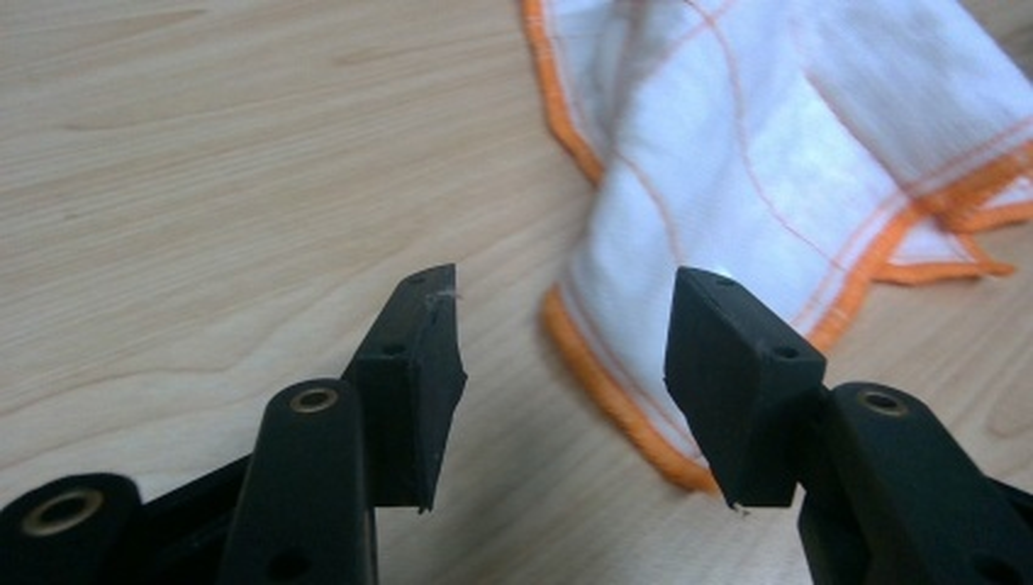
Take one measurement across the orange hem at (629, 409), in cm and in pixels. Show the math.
Actual size: about 6.0 cm
Edge pixels: (544, 306), (695, 489)
Size in the image = sqrt((695 - 544)^2 + (489 - 306)^2) = 237 px
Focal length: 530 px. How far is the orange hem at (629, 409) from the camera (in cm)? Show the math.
Depth = focal length * actual size / size in the image = 530 * 6.0 / 237 = 13.4 cm
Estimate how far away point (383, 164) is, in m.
0.178
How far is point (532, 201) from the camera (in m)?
0.175
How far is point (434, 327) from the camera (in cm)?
8.6
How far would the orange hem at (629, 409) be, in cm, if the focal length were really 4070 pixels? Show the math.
Depth = focal length * actual size / size in the image = 4070 * 6.0 / 237 = 103.0 cm
